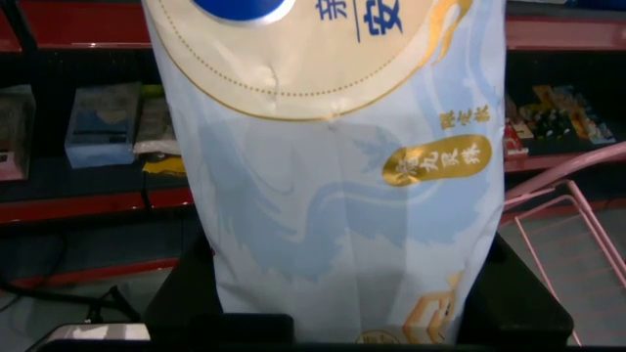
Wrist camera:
true distance point (88, 290) to point (97, 116) - 627 millimeters
point (88, 290) distance from viewpoint - 992 millimeters
closer one (point (553, 241), point (16, 193)) - point (16, 193)
